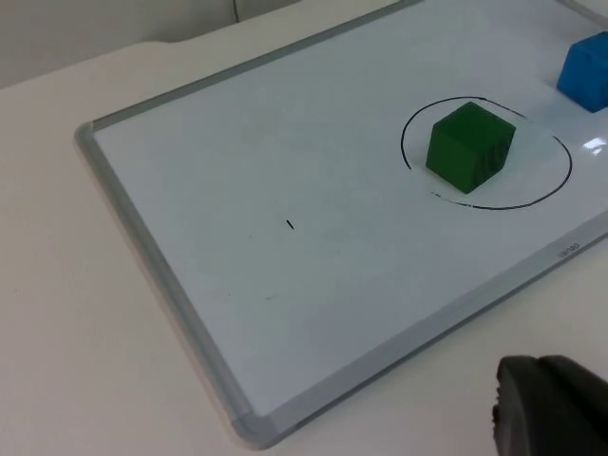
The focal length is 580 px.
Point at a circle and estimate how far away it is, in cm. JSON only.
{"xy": [539, 165], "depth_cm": 53.3}
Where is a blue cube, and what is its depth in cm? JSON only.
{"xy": [583, 80], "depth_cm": 56.7}
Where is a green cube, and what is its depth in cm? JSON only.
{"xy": [471, 140], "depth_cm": 48.6}
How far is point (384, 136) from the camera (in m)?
0.571
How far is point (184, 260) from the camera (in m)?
0.487
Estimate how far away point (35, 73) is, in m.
0.674
